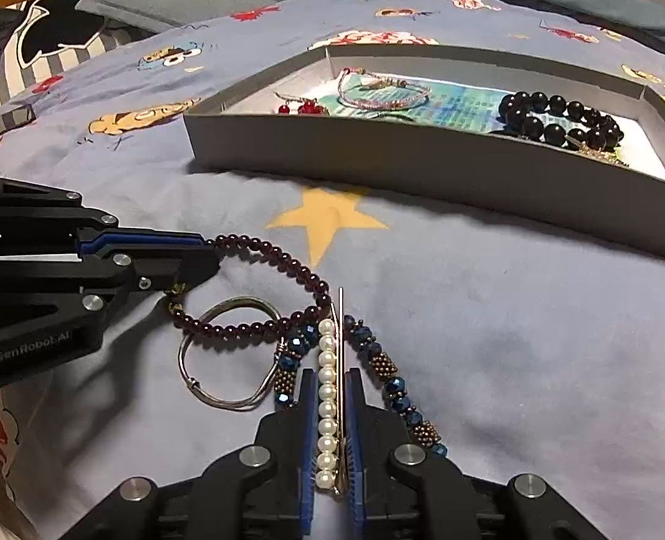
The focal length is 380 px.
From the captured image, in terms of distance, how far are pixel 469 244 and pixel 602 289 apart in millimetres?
57

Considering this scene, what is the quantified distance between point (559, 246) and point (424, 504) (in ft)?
0.384

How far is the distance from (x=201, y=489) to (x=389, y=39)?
51.0 centimetres

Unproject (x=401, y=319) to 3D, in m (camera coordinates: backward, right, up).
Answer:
(-0.135, 0.025, -0.018)

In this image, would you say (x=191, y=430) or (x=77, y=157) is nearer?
(x=191, y=430)

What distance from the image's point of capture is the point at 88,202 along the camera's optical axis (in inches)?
8.07

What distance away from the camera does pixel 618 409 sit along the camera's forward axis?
3.67 inches

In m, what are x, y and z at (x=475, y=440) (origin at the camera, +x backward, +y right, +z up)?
(-0.107, 0.046, -0.053)

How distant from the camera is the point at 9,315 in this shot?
0.083 m

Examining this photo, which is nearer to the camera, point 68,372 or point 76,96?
point 68,372

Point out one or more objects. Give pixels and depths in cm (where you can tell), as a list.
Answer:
- white pearl pin (328, 405): 11.5 cm
- blue beaded bracelet (397, 386)

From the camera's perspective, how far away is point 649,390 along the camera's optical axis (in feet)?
0.300

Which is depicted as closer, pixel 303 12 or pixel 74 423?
pixel 74 423

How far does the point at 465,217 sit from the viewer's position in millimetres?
155

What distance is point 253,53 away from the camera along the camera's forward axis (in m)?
0.430

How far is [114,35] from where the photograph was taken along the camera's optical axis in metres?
0.709

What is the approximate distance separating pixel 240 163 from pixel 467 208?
0.409 ft

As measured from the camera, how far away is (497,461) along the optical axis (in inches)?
4.00
